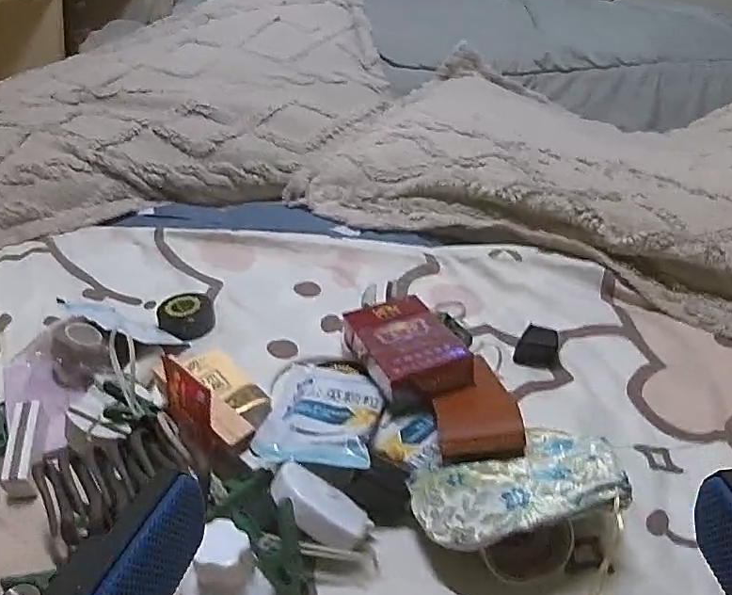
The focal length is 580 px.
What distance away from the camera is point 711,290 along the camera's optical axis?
1.438 feet

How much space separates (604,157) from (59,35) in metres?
1.024

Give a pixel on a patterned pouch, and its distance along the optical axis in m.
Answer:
(519, 489), 0.248 m

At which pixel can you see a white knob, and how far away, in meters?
[225, 569], 0.233 meters

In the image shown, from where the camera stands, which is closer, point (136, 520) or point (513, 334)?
point (136, 520)

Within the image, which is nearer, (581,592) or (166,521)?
(166,521)

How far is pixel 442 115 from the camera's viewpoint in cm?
69.3

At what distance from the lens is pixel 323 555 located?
0.256 meters

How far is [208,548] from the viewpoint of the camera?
0.786ft

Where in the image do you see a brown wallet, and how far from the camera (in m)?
(474, 413), 0.306 m

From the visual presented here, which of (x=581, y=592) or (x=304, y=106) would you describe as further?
(x=304, y=106)

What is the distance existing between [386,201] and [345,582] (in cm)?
41.5

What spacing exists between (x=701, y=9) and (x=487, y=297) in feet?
2.608

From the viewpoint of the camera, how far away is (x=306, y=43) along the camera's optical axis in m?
0.782

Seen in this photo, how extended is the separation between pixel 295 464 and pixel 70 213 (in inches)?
18.83

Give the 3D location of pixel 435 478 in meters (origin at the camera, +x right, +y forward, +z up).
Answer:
(0.033, 0.280, -0.091)

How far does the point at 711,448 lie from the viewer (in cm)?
31.8

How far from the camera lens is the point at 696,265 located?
1.447 ft

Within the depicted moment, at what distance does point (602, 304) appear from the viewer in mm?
461

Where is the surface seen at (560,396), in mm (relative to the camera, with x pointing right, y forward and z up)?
(131, 375, -68)
